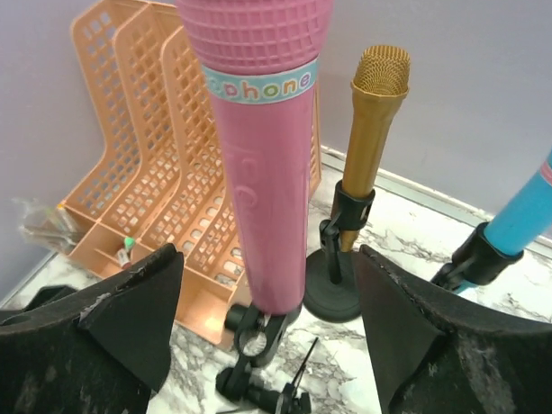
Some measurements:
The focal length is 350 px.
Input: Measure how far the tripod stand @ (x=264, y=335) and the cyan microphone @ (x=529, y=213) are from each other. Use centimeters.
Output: 22.6 centimeters
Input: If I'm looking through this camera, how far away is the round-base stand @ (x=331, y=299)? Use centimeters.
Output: 48.7 centimeters
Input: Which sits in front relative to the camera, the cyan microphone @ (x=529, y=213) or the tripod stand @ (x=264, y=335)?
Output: the tripod stand
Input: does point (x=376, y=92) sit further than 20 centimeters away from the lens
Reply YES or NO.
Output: YES
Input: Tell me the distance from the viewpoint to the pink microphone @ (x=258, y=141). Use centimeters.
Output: 11.2 centimeters
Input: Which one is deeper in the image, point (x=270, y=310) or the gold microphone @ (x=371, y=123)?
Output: the gold microphone @ (x=371, y=123)
